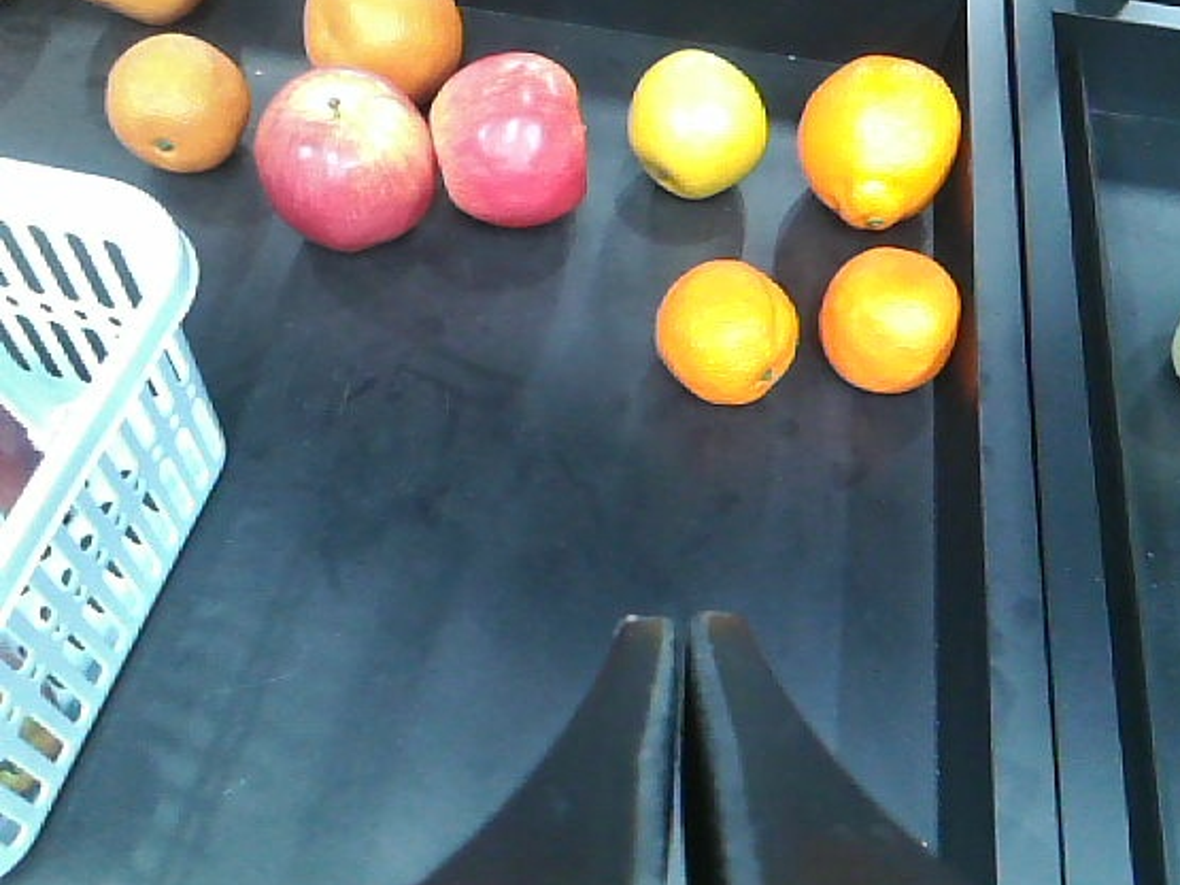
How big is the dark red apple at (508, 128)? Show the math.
True size: about 9.1 cm
Edge pixels: (494, 57), (528, 226)
Apparent size = sqrt((528 - 494)^2 + (226 - 57)^2) = 172 px
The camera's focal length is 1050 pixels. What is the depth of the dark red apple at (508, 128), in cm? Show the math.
Distance = focal length * true size / apparent size = 1050 * 9.1 / 172 = 55.6 cm
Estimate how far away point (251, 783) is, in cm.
45.1
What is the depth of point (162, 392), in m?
0.44
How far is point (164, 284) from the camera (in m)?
0.41
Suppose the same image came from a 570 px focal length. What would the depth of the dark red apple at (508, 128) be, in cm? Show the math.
Distance = focal length * true size / apparent size = 570 * 9.1 / 172 = 30.2 cm
